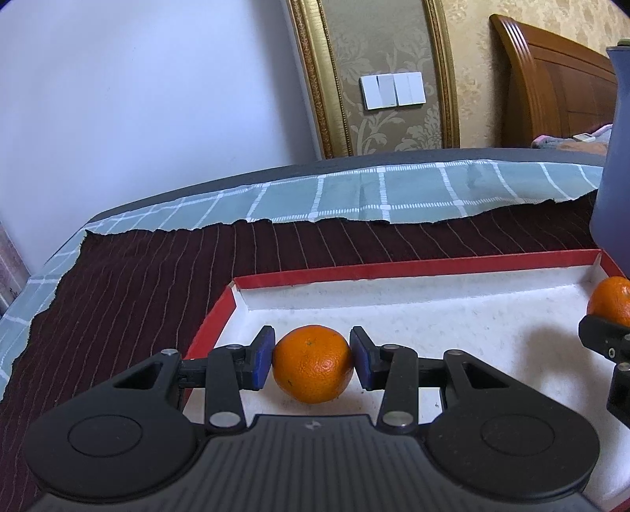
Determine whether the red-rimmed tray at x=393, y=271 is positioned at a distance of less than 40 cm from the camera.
yep

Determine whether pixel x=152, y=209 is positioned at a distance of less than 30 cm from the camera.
nope

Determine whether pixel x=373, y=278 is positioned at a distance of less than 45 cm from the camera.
yep

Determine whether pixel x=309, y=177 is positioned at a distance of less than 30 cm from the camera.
nope

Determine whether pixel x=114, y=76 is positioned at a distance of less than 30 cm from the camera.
nope

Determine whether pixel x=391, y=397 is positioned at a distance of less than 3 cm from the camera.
nope

